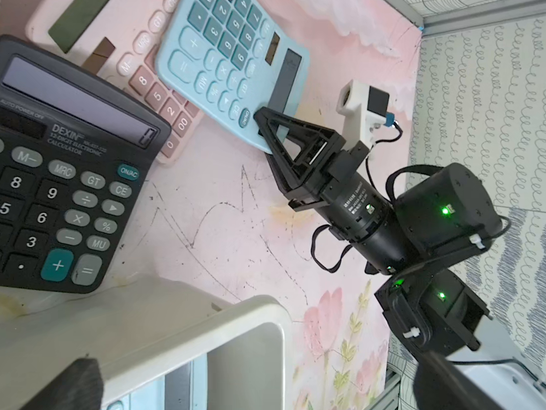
Suppose another picture is butted against this photo's left edge. Is the black calculator at (51, 149) nearer that shared border than the opposite edge?
A) no
B) yes
B) yes
Turn this picture upside down. Is the blue calculator at (230, 60) then on the right or left of the black calculator at (51, 149)?
A) right
B) left
B) left
